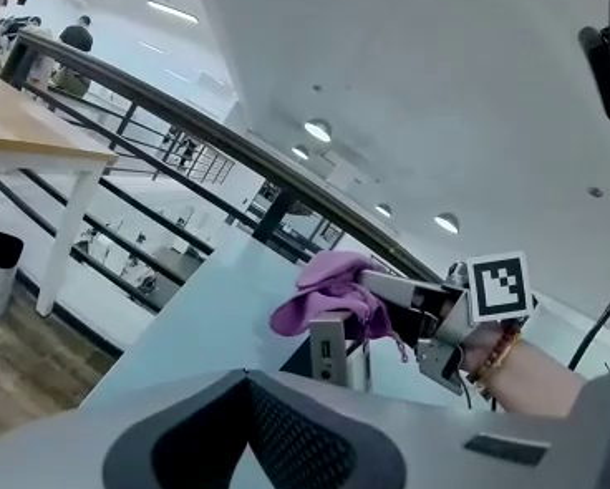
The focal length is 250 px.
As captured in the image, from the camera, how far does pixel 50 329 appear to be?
0.658 m

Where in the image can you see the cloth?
(334, 299)

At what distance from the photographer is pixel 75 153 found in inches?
17.92

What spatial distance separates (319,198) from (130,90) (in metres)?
0.811

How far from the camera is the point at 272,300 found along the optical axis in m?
0.428

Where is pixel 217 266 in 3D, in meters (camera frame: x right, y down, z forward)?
(-0.150, 0.039, 0.418)

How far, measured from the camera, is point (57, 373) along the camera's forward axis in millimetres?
561

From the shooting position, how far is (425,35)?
234.3 cm

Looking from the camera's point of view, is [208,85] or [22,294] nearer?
[22,294]

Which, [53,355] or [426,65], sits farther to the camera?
[426,65]

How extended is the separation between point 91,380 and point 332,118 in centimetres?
549.1

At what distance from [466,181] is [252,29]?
4.550 m

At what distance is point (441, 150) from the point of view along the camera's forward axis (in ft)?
13.884

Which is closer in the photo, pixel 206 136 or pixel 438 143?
pixel 206 136

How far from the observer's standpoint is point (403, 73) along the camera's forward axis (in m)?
3.066

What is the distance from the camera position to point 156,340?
7.21 inches

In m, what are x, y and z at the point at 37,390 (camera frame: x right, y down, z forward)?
(-0.835, 0.499, 0.459)

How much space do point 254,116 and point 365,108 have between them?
3090 mm
